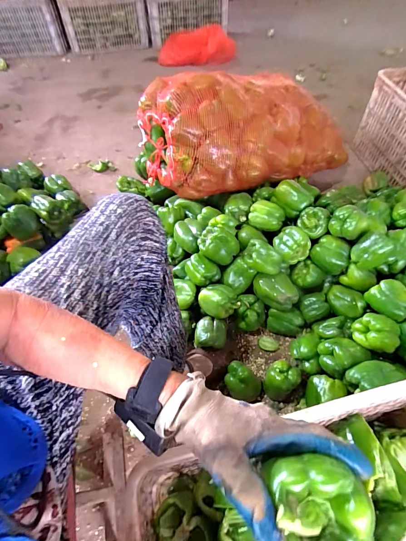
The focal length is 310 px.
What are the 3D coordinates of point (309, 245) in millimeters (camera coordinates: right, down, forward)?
(266, -63, 766)

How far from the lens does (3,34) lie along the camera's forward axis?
1.72 metres

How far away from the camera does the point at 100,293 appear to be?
16.21 inches

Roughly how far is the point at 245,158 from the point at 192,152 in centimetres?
16.0

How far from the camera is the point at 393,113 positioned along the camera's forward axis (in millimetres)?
1087

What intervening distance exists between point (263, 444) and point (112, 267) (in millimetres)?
289

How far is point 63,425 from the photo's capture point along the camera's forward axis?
0.34 meters

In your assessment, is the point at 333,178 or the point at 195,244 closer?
the point at 195,244

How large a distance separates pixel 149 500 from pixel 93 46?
229.9 centimetres

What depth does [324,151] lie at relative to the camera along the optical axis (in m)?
1.09

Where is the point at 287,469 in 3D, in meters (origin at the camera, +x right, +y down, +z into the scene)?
(0.067, 0.158, 0.244)

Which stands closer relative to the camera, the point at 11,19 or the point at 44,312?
the point at 44,312

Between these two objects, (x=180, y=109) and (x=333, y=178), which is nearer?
(x=180, y=109)

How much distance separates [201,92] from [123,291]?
0.69 metres

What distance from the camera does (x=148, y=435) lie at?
319 millimetres

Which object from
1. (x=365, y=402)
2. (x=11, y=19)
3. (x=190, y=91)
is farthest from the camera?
(x=11, y=19)

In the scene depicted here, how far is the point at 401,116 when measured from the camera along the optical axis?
104.5 cm

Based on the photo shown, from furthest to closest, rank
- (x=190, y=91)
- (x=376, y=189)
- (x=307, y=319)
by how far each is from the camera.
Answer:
(x=376, y=189)
(x=190, y=91)
(x=307, y=319)

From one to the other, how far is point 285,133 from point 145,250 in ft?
2.24

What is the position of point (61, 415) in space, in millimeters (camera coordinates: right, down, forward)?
(-155, 159, 337)

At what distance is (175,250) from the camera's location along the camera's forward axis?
91.9 centimetres

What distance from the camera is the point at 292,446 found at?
0.855 ft

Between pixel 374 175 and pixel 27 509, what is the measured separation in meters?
1.29
